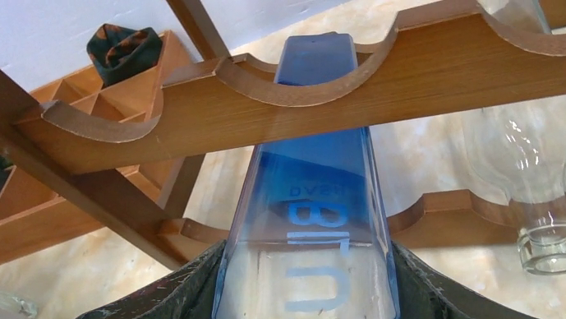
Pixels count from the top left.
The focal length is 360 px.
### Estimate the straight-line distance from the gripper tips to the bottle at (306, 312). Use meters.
0.051

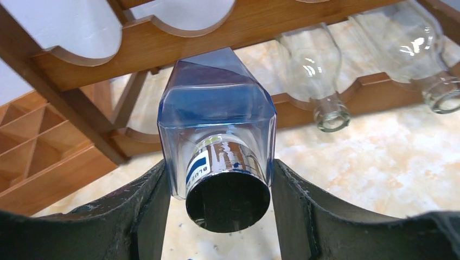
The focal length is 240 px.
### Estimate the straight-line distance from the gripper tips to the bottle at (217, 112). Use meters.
0.043

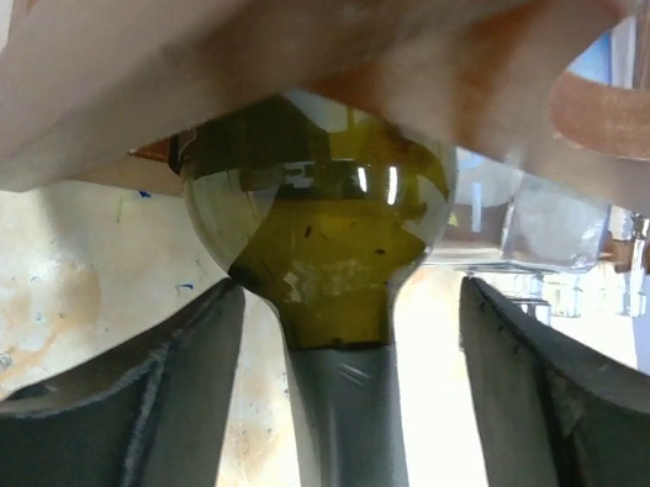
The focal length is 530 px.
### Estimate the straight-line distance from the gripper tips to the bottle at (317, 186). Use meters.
0.045

